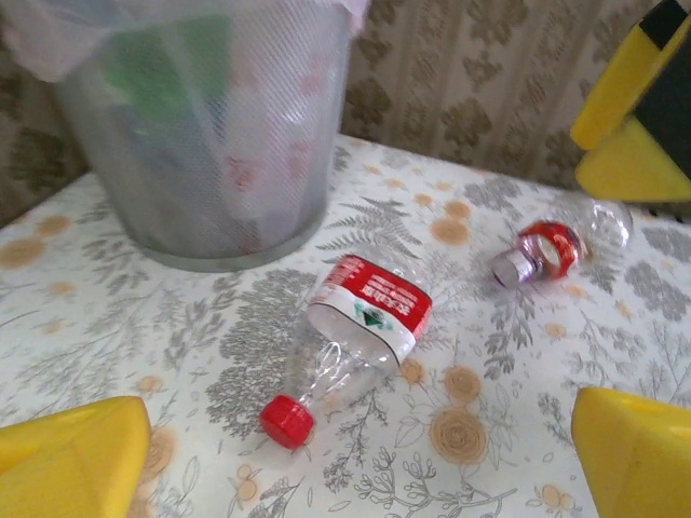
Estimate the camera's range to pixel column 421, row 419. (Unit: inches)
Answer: About 11.6 in
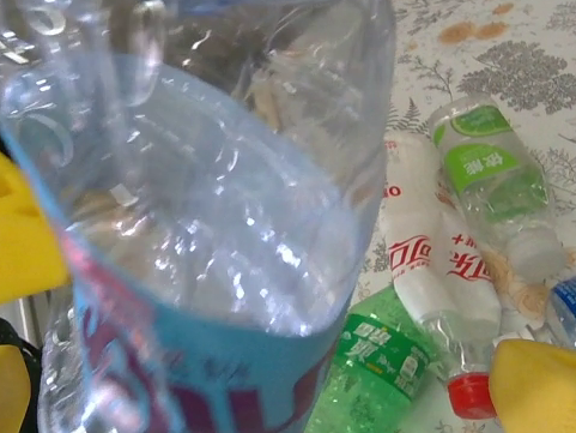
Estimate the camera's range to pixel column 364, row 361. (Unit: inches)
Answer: About 11.9 in
